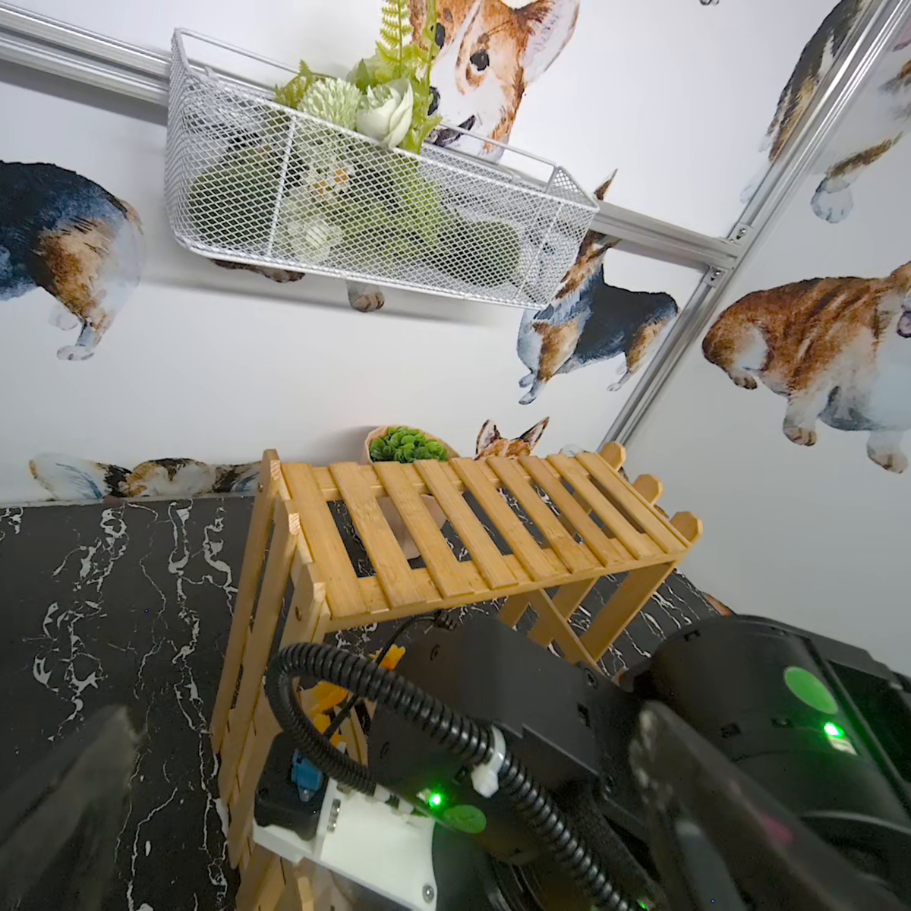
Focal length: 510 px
Check: the wooden bar at [438, 476] lies to the left of the end effector? (yes/no)
no
Given the gripper's current pointing direction, how far ahead of the fingertips is the wooden bar at [438, 476]? Roughly is fine.
about 223mm
